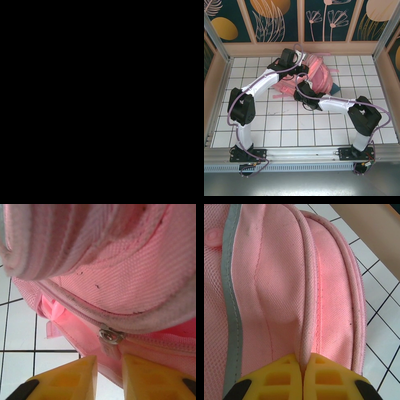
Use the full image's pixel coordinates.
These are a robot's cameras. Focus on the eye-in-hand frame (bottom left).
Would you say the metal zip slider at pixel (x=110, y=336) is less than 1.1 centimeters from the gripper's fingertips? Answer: no
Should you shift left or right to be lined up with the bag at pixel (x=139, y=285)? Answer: right
